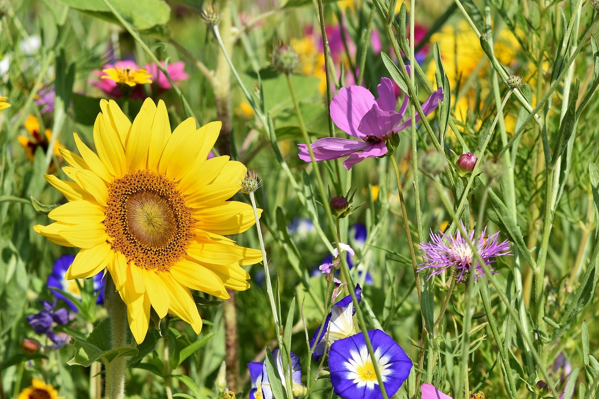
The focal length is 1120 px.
Given the green leaf at pixel 127,8 and the sunflower center disc at pixel 148,220, return the one closer to the camera.
A) the sunflower center disc
B) the green leaf
A
Give me the range from the camera to the purple flower at pixel 365,123.
A) 11.1 inches
B) 44.8 inches
C) 22.3 inches
D) 5.5 inches
C
dist the sunflower center disc at pixel 148,220 to the green leaf at pixel 127,8?
A) 22.5 inches
B) 7.2 inches
C) 12.7 inches
B
How far from the camera would you say the sunflower at pixel 153,213 is?
A) 8.1 inches
B) 13.8 inches
C) 23.5 inches
D) 40.1 inches
C
What is the distance between the camera and the surface at 195,153?
A) 13.9 inches
B) 23.4 inches
B
